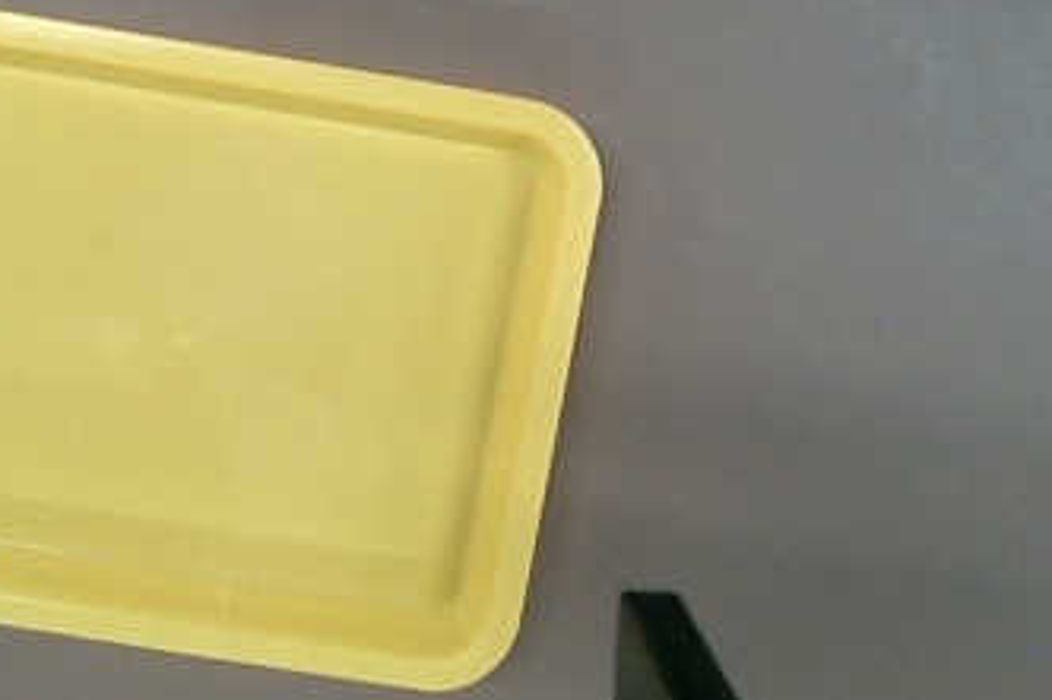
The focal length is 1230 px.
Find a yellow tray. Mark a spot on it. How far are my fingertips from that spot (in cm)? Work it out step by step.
Where the fingertips would meet: pixel (269, 615), depth ~ 16.4 cm
Yellow tray: pixel (185, 337), depth ~ 55.1 cm
Forward = object depth - fingertip depth = 55.1 - 16.4 = 38.7 cm
Right of the fingertips ~ -6.3 cm
Down from the fingertips ~ 1.6 cm
Straight-line distance = sqrt(forward**2 + right**2 + down**2) = sqrt(38.7**2 + (-6.3)**2 + 1.6**2) = 39.2 cm
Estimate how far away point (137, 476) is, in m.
0.56
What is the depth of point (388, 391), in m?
0.55
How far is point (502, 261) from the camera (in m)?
0.55
